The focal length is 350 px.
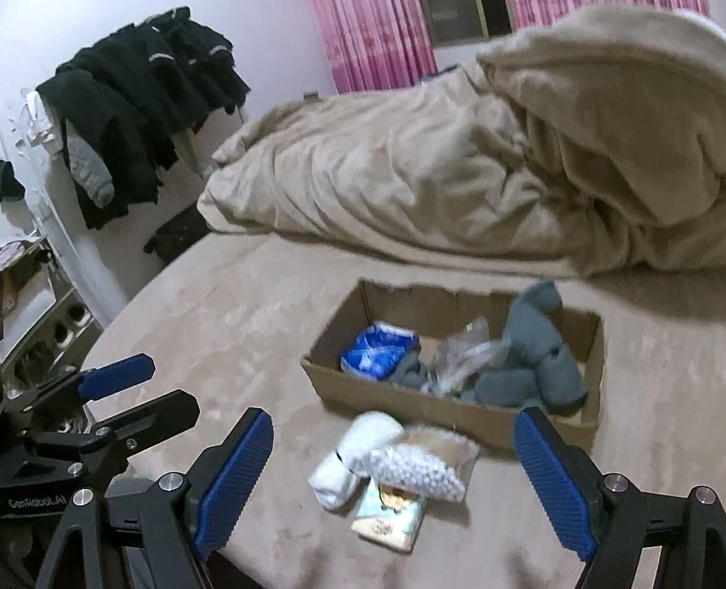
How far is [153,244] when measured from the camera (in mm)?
1679

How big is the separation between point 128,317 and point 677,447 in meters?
0.929

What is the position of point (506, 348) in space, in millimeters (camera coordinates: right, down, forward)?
(117, 44, 267)

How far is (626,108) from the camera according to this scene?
0.217 meters

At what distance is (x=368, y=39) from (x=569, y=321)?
2913mm

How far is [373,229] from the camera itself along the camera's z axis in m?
0.535

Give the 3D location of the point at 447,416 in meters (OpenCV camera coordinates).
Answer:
(0.064, 0.093, 0.250)

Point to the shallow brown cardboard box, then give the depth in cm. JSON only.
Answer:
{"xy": [444, 406], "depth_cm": 24.2}

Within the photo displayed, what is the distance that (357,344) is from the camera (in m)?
0.364

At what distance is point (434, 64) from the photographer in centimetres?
226.5

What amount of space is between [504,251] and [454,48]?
8.537 ft

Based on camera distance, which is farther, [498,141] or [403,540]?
[498,141]

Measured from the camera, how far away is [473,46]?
2.095m

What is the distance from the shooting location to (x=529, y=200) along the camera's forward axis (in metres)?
0.391

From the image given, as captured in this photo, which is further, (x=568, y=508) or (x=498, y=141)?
(x=498, y=141)

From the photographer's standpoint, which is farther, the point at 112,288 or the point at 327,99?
the point at 112,288

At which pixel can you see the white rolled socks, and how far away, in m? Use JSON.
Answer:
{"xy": [351, 457], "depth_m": 0.258}

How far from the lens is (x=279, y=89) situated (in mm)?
2291

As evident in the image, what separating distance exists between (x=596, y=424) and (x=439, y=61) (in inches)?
114.03
